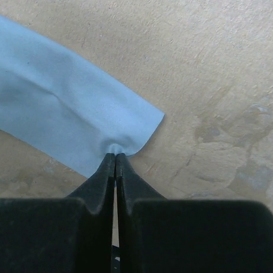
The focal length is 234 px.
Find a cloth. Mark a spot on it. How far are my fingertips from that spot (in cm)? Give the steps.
Where the fingertips would meet: at (115, 158), depth ≈ 15.0 cm
Cloth: at (54, 107), depth ≈ 15.1 cm
Ahead = object depth - fingertip depth = 15.1 - 15.0 = 0.1 cm
Right of the fingertips ≈ -4.0 cm
Down from the fingertips ≈ -3.3 cm
Total distance = sqrt(ahead^2 + right^2 + down^2) = sqrt(0.1^2 + (-4.0)^2 + (-3.3)^2) = 5.2 cm
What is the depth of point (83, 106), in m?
0.15
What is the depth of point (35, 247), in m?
0.03
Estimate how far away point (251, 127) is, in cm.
14.8
